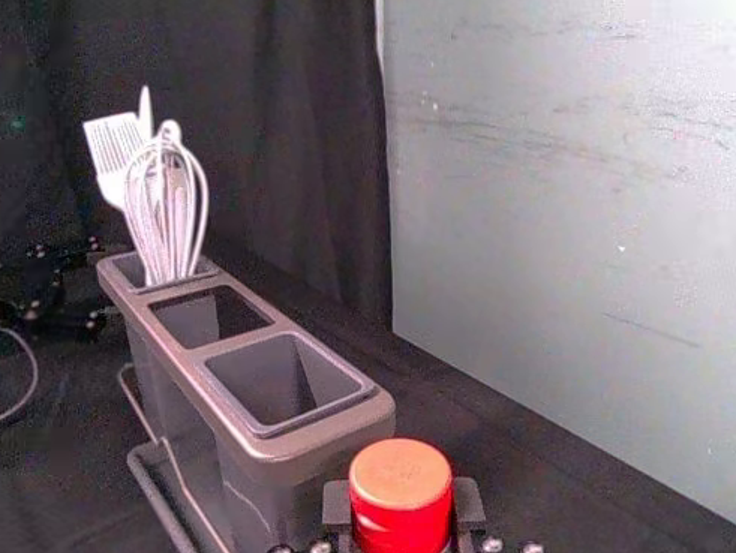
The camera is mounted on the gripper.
**Locate the red cap and estimate the distance from the camera (mm).**
(402, 486), 142 mm

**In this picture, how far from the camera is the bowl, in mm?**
not in this picture

